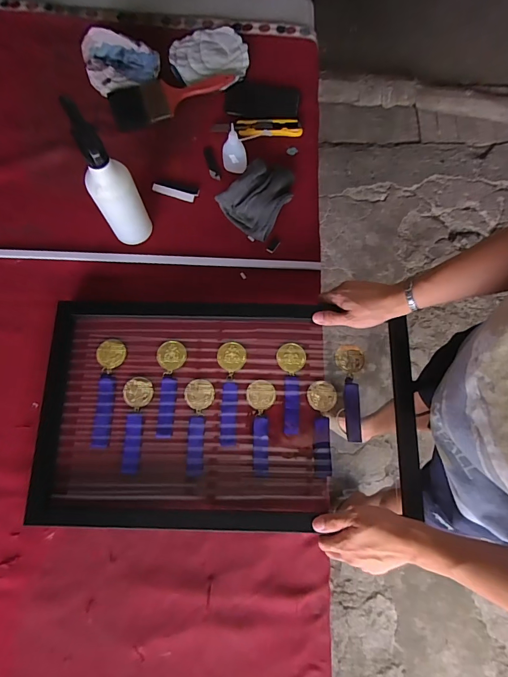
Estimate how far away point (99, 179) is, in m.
0.520
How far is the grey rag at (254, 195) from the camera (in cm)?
66.8
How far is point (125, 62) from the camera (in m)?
0.688
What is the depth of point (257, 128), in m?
0.714
